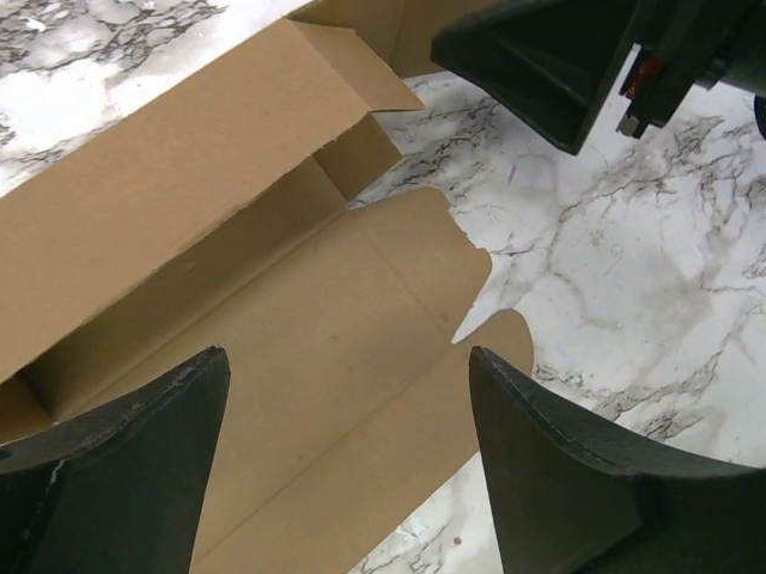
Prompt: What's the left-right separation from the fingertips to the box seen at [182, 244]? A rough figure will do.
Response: Looks like 0.05 m left.

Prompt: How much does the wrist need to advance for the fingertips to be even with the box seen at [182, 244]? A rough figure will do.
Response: I'd say 0.03 m.

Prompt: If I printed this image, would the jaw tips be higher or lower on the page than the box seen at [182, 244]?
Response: In the image, the jaw tips appear lower than the box seen at [182, 244].

